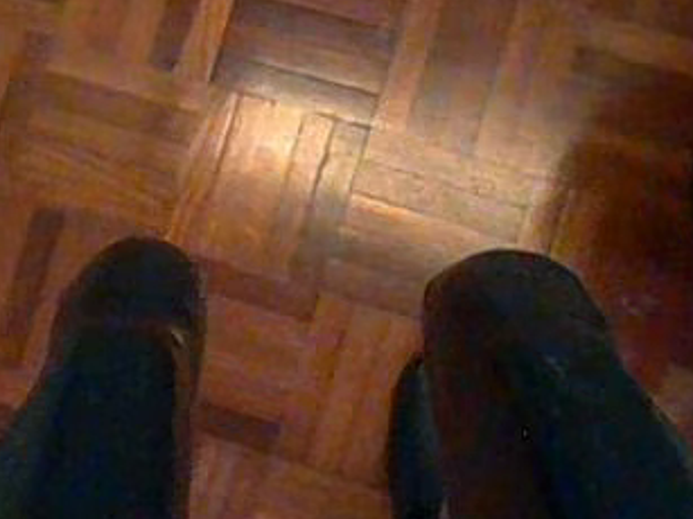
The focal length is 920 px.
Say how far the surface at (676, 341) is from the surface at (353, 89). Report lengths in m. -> roughly 0.286 metres
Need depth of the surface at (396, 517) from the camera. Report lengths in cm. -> Roughly 65.3 centimetres from the viewpoint.
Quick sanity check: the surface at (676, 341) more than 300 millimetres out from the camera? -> yep
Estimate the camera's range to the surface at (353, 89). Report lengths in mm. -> Depth: 663 millimetres.
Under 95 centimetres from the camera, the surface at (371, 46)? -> yep
